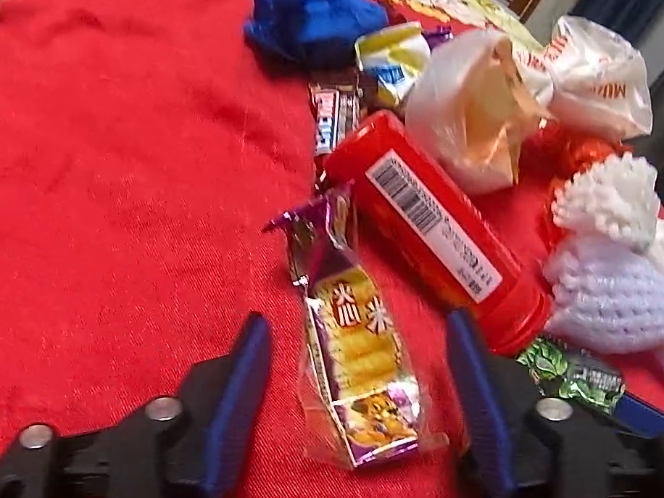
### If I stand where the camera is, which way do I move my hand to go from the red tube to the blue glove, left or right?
Left

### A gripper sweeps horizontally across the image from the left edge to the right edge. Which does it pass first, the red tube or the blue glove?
The blue glove

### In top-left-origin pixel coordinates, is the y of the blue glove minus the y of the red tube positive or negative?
Negative

